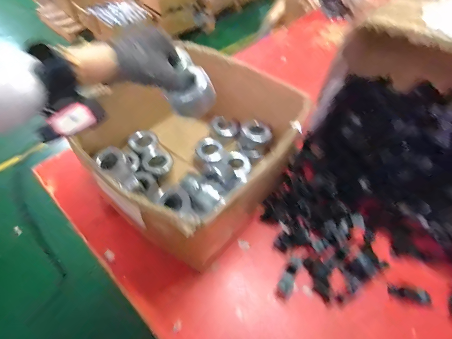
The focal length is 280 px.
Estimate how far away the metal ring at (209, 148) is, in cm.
58.7
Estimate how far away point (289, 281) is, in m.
0.456
